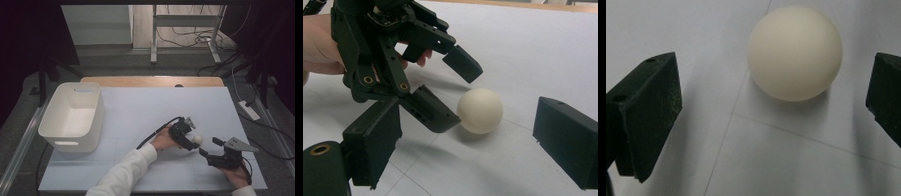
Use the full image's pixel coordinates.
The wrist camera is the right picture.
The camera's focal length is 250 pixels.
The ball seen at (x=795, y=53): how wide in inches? 1.5 in.
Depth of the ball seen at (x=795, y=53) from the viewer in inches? 3.5 in.
